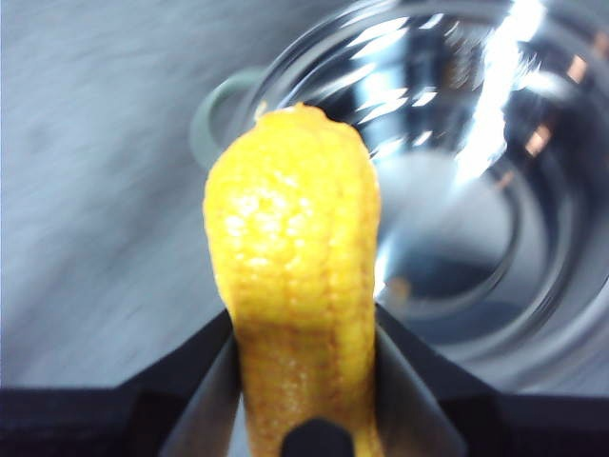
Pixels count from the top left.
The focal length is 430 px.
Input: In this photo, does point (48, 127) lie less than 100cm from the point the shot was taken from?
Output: yes
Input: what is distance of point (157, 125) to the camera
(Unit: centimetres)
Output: 44.9cm.
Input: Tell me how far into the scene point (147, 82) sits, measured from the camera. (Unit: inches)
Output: Point (147, 82) sits about 18.4in away.
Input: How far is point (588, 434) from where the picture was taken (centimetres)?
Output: It's about 5.4cm away.
